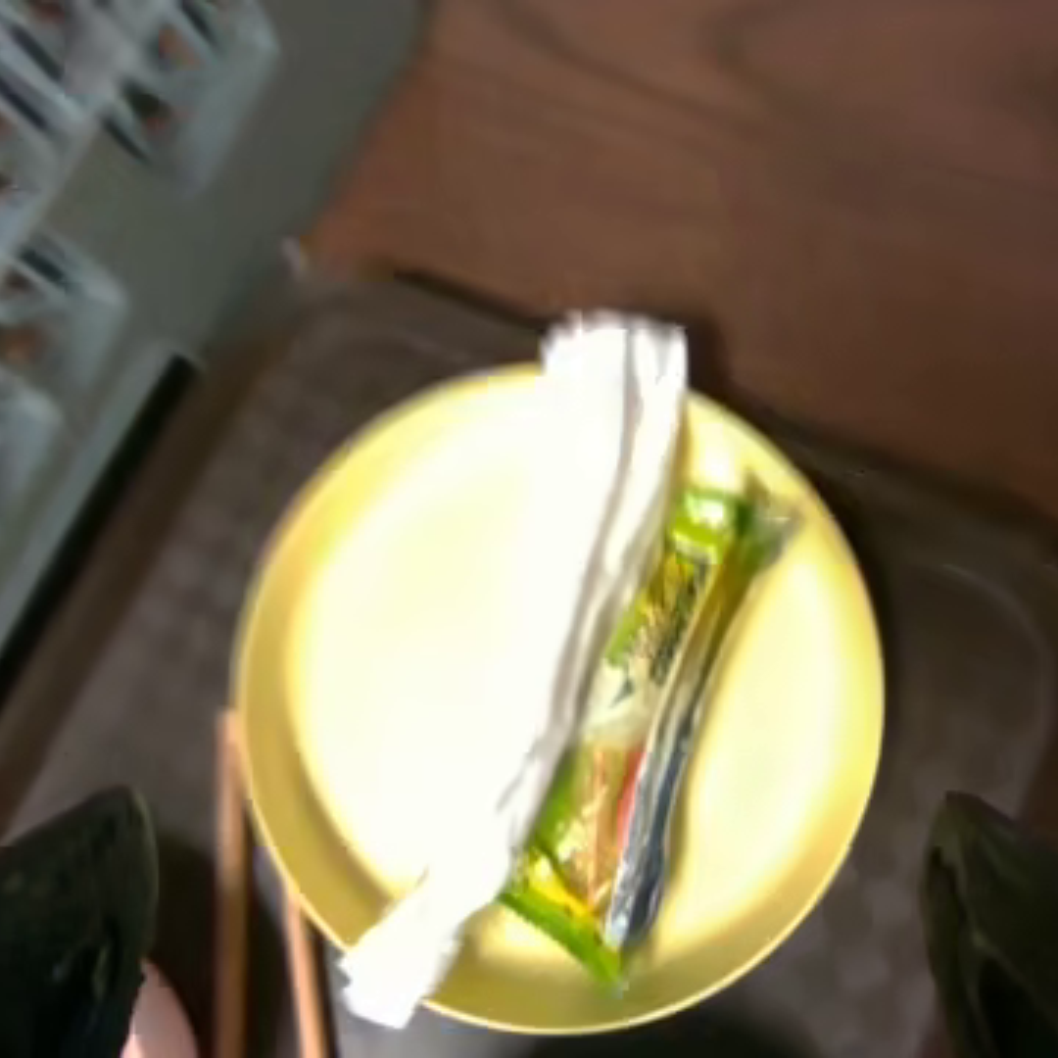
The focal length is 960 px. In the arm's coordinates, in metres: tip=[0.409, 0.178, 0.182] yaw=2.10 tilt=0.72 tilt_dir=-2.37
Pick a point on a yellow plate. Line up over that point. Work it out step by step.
Yellow plate: at (392, 677)
Spot straight below the gripper: (658, 820)
Offset right in the picture ≈ -0.082 m
Offset up in the picture ≈ 0.041 m
Picture right, in the arm's axes = (cos(yaw), sin(yaw)) = (cos(2.10), sin(2.10)) = (-0.505, 0.863)
Picture up, in the arm's axes = (-sin(yaw), cos(yaw)) = (-0.863, -0.505)
Move = offset right * picture right + offset up * picture up = -0.082 * (-0.505, 0.863) + 0.041 * (-0.863, -0.505) = (0.006, -0.091) m
New position = tip + move = (0.409, 0.178) + (0.006, -0.091) = (0.415, 0.087) m
Length of the move = sqrt(0.006^2 + (-0.091)^2) = 0.091 m
Already lined up (within 0.02 m)? 0.091 >= 0.02, so no
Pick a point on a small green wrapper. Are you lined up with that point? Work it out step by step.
Small green wrapper: at (650, 721)
Spot straight below the gripper: (658, 820)
Offset right in the picture ≈ -0.002 m
Offset up in the picture ≈ 0.027 m
Picture right, in the arm's axes = (cos(yaw), sin(yaw)) = (cos(2.10), sin(2.10)) = (-0.505, 0.863)
Picture up, in the arm's axes = (-sin(yaw), cos(yaw)) = (-0.863, -0.505)
Move = offset right * picture right + offset up * picture up = -0.002 * (-0.505, 0.863) + 0.027 * (-0.863, -0.505) = (-0.022, -0.015) m
New position = tip + move = (0.409, 0.178) + (-0.022, -0.015) = (0.387, 0.163) m
Length of the move = sqrt((-0.022)^2 + (-0.015)^2) = 0.027 m
Lined up (within 0.02 m)? 0.027 >= 0.02, so no
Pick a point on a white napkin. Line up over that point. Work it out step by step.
White napkin: at (580, 592)
Spot straight below the gripper: (658, 820)
Offset right in the picture ≈ -0.018 m
Offset up in the picture ≈ 0.059 m
Picture right, in the arm's axes = (cos(yaw), sin(yaw)) = (cos(2.10), sin(2.10)) = (-0.505, 0.863)
Picture up, in the arm's axes = (-sin(yaw), cos(yaw)) = (-0.863, -0.505)
Move = offset right * picture right + offset up * picture up = -0.018 * (-0.505, 0.863) + 0.059 * (-0.863, -0.505) = (-0.042, -0.045) m
New position = tip + move = (0.409, 0.178) + (-0.042, -0.045) = (0.367, 0.133) m
Length of the move = sqrt((-0.042)^2 + (-0.045)^2) = 0.062 m
Already lined up (within 0.02 m)? 0.062 >= 0.02, so no
